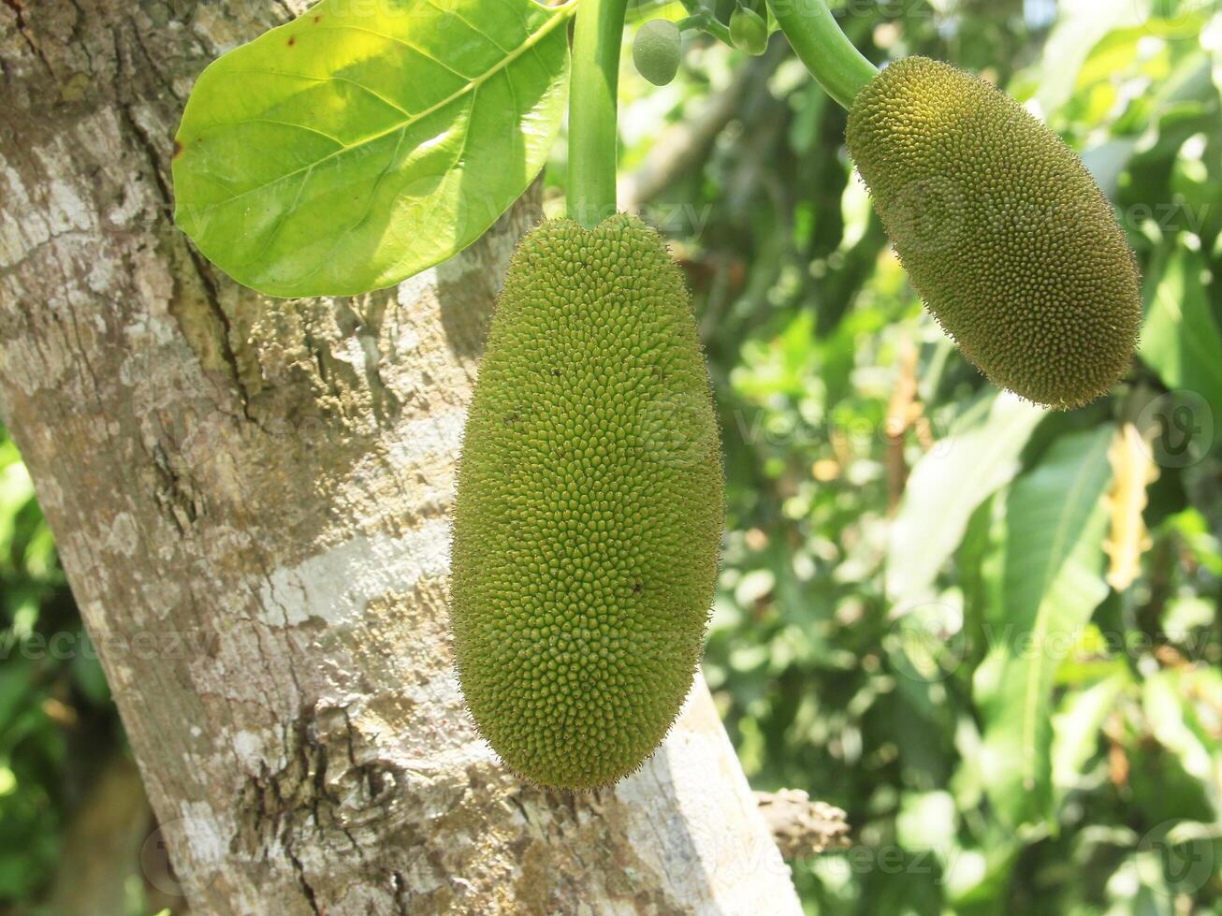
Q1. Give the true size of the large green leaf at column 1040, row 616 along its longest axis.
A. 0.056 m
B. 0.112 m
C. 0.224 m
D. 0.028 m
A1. C. 0.224 m

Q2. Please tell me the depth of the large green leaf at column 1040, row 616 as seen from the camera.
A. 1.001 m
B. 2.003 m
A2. A. 1.001 m

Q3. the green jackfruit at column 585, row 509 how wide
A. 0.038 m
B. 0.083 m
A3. B. 0.083 m

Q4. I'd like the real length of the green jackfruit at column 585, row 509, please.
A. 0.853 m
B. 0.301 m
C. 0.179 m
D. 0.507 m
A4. C. 0.179 m

